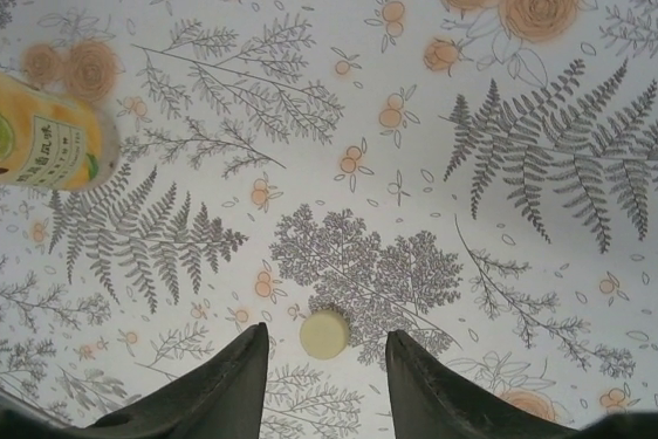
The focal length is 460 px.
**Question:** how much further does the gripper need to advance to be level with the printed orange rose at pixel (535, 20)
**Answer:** 18.8 centimeters

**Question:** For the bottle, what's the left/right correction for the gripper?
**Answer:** left by 16.5 centimeters

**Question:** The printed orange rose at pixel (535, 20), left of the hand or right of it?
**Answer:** right

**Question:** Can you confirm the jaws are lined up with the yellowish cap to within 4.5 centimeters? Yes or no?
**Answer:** no

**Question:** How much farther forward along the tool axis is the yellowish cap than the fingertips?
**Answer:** 7.5 centimeters

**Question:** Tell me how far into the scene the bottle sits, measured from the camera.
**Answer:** 24.3 centimeters

